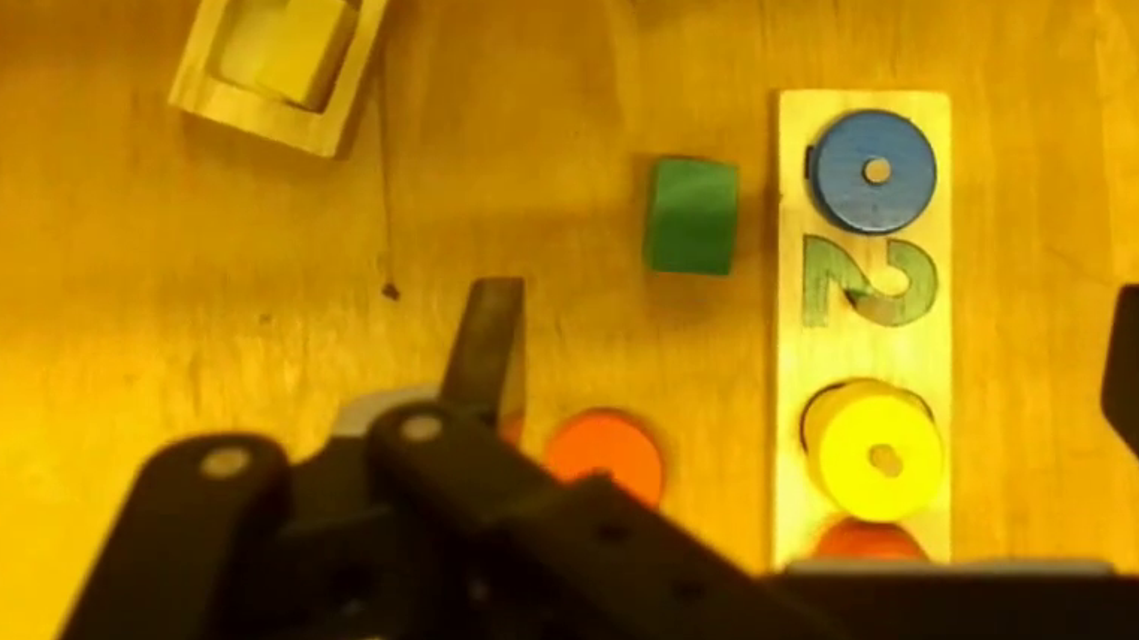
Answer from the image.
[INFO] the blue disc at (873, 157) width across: 4 centimetres
